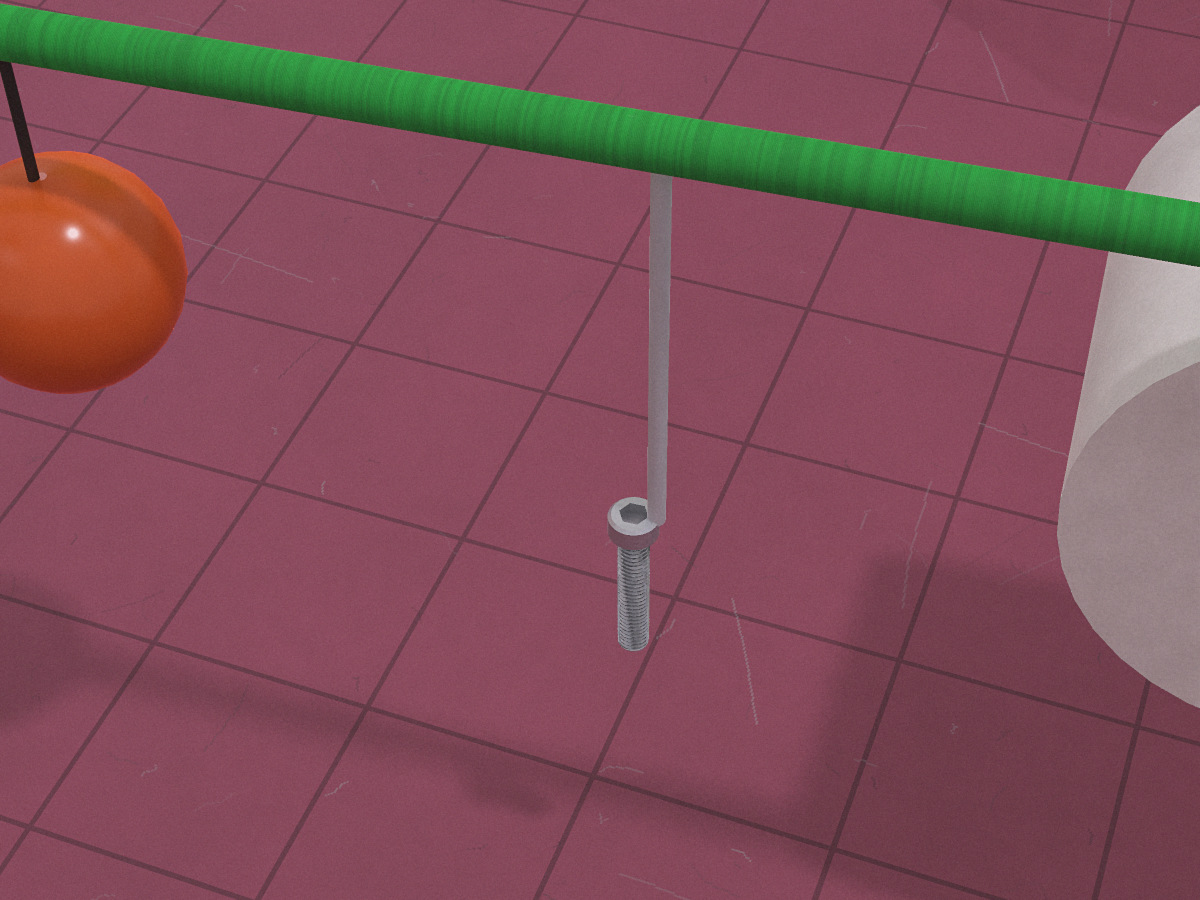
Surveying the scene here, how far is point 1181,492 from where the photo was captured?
1.085 feet

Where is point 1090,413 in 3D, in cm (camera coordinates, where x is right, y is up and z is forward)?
(7.8, 0.6, 33.7)

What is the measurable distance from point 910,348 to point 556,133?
25.9 centimetres

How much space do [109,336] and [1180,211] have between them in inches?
7.00

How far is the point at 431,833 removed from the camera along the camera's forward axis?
0.451m

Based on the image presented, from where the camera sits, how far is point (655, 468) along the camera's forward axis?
1.187 ft

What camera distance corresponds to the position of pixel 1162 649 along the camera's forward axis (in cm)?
35.4

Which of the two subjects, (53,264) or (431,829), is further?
(431,829)

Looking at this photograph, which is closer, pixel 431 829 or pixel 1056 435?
pixel 431 829

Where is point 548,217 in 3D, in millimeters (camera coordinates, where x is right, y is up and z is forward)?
(-15, 66, 596)

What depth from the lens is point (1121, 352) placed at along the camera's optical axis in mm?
337

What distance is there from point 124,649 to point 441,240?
0.525 ft

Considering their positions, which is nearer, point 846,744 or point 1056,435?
point 846,744

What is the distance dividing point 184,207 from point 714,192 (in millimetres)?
151

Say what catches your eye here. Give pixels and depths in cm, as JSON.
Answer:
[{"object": "bolt", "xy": [632, 568], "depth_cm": 38.0}]

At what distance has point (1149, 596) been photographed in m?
0.347

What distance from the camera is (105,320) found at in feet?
1.174

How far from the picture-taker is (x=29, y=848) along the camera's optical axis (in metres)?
0.449
